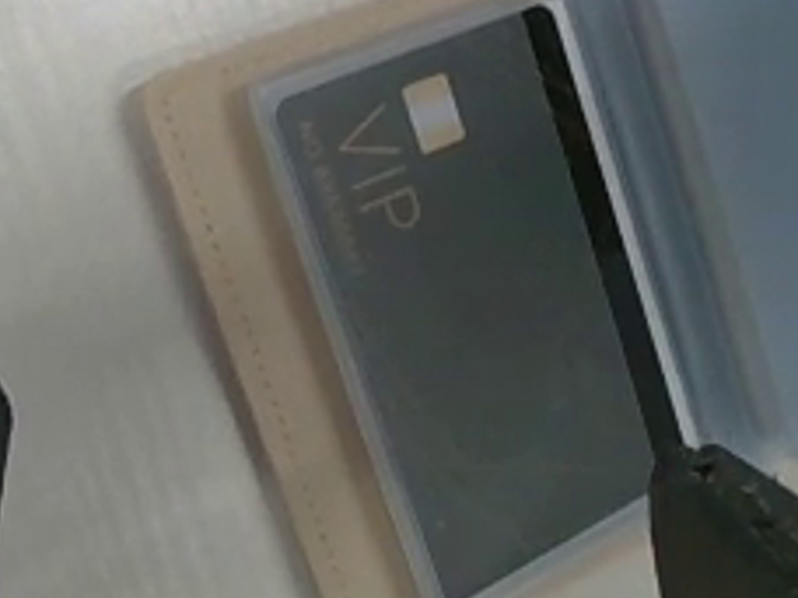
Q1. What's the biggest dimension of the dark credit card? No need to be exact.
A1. ~9 cm

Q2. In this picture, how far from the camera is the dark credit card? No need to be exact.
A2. ~22 cm

